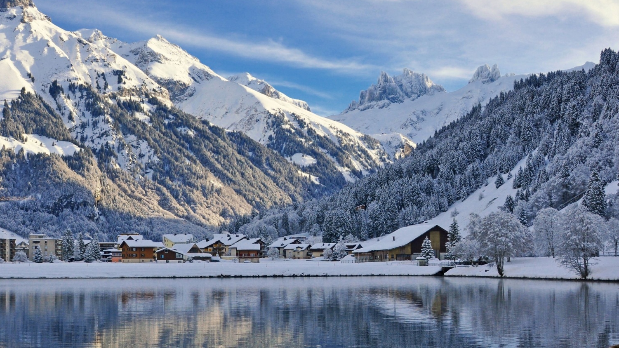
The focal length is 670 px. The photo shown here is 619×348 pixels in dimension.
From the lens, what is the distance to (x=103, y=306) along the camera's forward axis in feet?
176

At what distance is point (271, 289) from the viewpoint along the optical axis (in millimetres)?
77162

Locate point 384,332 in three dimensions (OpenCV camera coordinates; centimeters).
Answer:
(406, 856, 3625)

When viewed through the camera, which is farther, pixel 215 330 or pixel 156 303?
pixel 156 303

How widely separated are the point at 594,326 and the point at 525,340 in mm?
6794

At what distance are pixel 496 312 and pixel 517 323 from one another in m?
7.04

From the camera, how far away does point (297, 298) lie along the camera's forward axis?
61.0 meters

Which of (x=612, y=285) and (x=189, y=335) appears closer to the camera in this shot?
(x=189, y=335)

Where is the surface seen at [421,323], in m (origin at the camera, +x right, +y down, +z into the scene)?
(6.68, 8.96, 40.38)

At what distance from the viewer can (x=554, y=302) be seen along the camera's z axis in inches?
2120

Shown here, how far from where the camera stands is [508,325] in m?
39.2

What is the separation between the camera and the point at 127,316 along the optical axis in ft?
149

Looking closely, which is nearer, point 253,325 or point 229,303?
point 253,325

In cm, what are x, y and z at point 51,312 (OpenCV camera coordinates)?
(-1913, 1026, 4864)

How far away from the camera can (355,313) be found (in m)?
46.1

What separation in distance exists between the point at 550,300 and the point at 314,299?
64.5ft

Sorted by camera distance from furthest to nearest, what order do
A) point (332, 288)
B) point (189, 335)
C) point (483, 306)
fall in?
point (332, 288)
point (483, 306)
point (189, 335)

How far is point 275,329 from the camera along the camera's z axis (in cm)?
3784

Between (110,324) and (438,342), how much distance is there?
65.6ft

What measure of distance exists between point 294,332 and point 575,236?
177 ft

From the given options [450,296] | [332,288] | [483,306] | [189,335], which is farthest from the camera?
[332,288]

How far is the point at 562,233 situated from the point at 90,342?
6304cm

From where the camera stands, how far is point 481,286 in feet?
256
